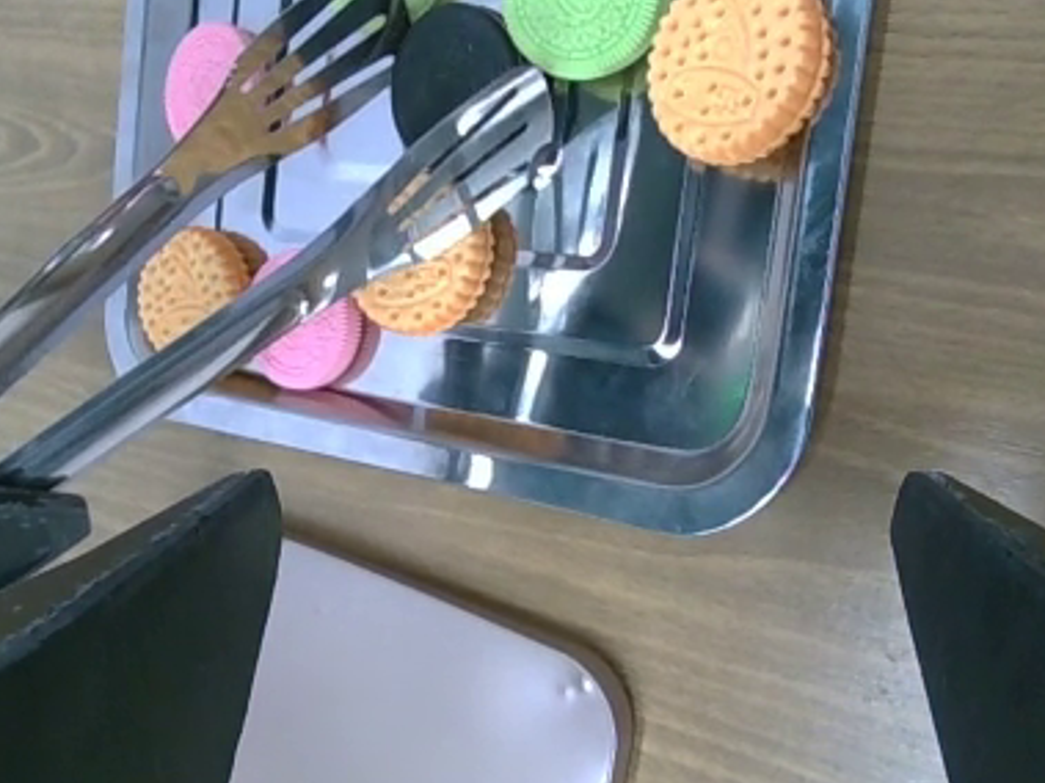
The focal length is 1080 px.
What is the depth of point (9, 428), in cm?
42.5
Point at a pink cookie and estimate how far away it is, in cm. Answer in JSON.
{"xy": [202, 56], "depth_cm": 35.4}
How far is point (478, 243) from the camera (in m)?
0.300
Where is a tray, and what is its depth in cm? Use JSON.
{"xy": [638, 384], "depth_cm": 28.7}
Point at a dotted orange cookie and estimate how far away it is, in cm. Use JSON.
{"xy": [743, 62], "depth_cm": 25.1}
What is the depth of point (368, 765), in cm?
33.7
